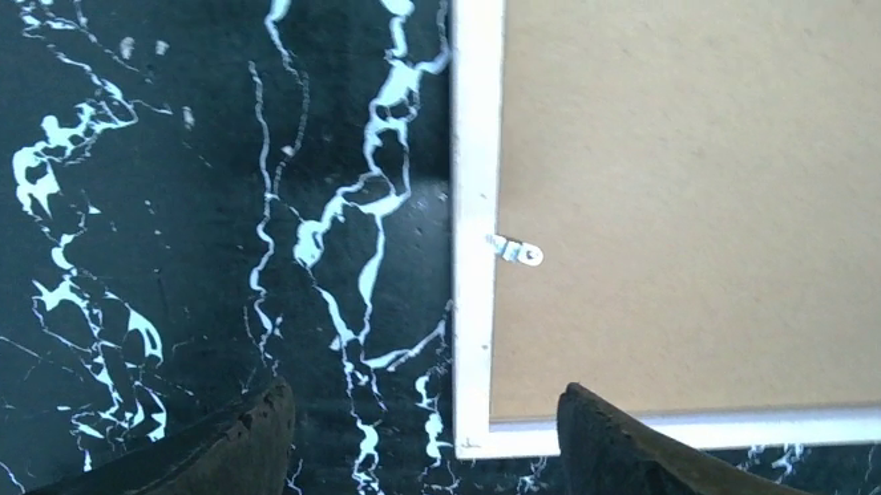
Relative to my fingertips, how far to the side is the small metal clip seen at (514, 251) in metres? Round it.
Right by 0.03 m.
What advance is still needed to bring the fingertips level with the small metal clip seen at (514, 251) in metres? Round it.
0.09 m.
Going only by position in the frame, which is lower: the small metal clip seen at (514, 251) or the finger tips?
The finger tips.
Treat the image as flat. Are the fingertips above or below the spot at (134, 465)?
Above.
